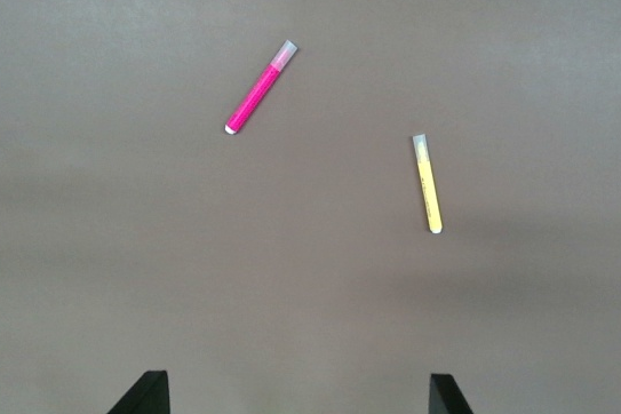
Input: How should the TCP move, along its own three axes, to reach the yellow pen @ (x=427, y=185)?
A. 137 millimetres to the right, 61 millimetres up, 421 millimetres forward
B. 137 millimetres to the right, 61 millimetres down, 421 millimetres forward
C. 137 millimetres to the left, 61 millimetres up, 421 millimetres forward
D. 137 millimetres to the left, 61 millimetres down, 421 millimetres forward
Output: A. 137 millimetres to the right, 61 millimetres up, 421 millimetres forward
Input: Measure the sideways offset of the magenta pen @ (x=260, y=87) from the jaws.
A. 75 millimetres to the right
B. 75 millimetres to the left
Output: B. 75 millimetres to the left
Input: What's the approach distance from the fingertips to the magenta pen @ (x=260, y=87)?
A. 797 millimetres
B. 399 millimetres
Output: B. 399 millimetres
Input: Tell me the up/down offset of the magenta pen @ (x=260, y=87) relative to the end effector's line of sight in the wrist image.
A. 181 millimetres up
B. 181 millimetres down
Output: A. 181 millimetres up
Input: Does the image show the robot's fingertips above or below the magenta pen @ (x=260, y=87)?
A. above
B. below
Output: B. below
